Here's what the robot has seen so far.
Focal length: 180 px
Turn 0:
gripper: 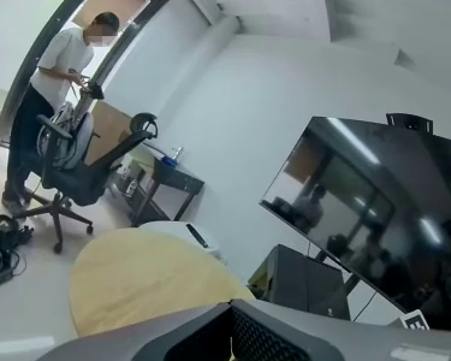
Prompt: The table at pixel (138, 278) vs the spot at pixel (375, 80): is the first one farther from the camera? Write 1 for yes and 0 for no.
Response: 0

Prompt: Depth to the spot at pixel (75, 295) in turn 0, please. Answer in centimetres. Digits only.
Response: 21.9

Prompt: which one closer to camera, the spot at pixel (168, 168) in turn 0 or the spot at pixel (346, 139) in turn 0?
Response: spot at pixel (346, 139) in turn 0

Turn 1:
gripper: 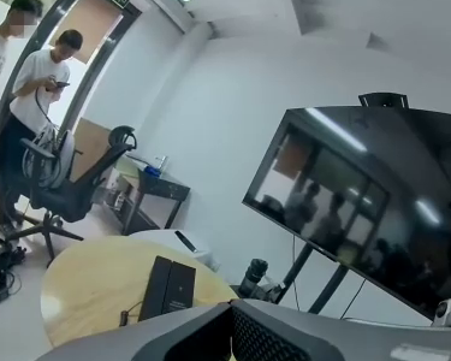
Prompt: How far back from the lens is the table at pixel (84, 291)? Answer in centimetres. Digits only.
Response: 28.1

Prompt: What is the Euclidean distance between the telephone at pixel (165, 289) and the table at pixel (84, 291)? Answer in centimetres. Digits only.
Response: 18.0

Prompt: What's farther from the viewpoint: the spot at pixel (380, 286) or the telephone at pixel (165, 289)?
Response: spot at pixel (380, 286)

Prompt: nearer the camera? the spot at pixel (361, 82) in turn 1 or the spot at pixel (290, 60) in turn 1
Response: spot at pixel (361, 82) in turn 1

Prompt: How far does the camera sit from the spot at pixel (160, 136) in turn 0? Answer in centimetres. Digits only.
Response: 206.3

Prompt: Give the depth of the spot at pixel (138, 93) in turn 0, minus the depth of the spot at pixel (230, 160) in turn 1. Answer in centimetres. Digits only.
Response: 47.3

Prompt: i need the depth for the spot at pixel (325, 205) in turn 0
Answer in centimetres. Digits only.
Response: 78.1

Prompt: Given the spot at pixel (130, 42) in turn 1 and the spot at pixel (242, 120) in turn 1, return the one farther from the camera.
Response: spot at pixel (130, 42) in turn 1

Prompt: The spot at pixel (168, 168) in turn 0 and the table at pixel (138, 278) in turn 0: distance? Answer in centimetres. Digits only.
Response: 98.0

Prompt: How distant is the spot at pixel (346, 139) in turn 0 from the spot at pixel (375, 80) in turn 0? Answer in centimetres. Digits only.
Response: 82.5

